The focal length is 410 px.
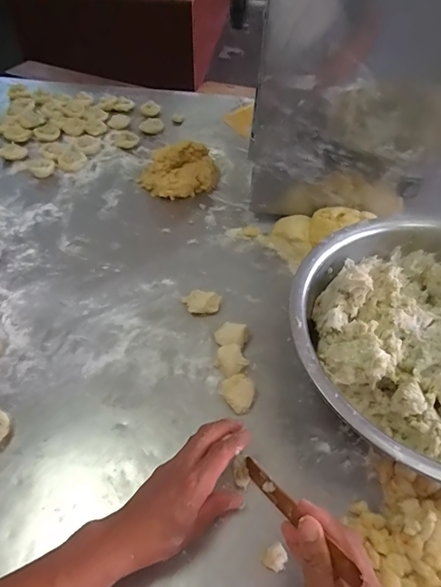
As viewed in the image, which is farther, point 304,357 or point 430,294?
point 430,294

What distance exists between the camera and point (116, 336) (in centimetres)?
62.6

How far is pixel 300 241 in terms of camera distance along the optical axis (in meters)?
0.719

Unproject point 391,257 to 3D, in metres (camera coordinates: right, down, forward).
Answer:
(0.276, -0.057, 0.665)

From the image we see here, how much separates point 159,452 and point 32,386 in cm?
20.6

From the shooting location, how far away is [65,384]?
1.887 feet

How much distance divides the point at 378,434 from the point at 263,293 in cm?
31.4

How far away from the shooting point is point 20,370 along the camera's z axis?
59.2 cm

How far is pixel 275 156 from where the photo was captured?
0.675 metres

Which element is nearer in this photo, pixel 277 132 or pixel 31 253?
pixel 277 132

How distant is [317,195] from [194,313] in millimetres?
301

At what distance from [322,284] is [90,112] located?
77.8cm

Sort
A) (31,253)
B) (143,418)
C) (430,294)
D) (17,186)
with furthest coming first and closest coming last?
(17,186), (31,253), (430,294), (143,418)

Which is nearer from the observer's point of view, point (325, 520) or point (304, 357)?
point (325, 520)

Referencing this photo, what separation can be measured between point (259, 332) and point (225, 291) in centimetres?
9.0

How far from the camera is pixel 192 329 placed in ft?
2.081

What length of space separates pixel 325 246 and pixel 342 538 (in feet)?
1.181

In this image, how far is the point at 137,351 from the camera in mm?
606

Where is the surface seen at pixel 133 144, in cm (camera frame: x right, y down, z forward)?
(-20.2, -34.8, 96.2)

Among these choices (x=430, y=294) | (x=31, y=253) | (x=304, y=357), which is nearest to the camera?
(x=304, y=357)

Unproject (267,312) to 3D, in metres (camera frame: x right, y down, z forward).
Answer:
(0.075, 0.031, 0.661)

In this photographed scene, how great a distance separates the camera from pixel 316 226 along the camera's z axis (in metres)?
0.740

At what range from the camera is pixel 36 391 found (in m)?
0.569
